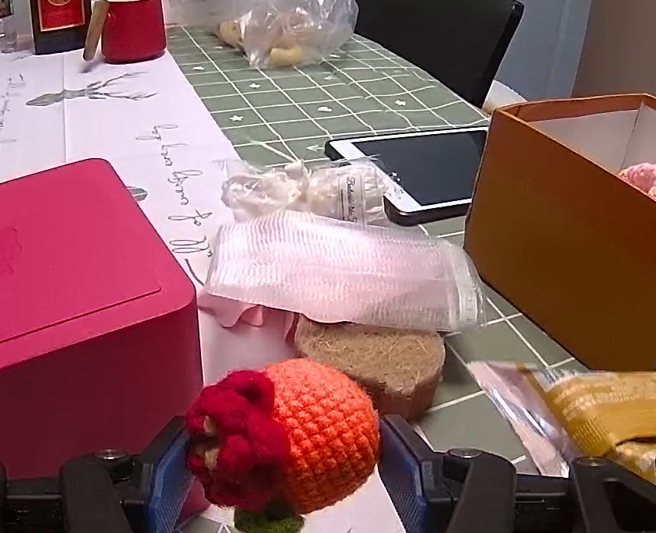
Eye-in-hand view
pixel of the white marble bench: not found
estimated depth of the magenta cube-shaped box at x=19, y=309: 164 mm
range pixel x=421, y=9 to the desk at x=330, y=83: 271 mm
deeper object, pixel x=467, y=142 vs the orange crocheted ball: pixel x=467, y=142
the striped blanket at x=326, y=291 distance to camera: striped blanket not found
